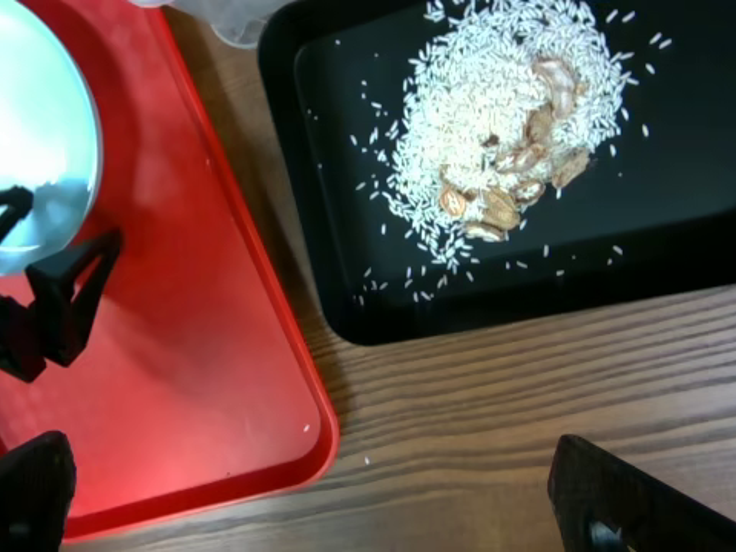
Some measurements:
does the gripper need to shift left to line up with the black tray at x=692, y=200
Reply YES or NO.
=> NO
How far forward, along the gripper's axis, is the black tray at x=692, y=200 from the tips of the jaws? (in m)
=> approx. 0.184 m
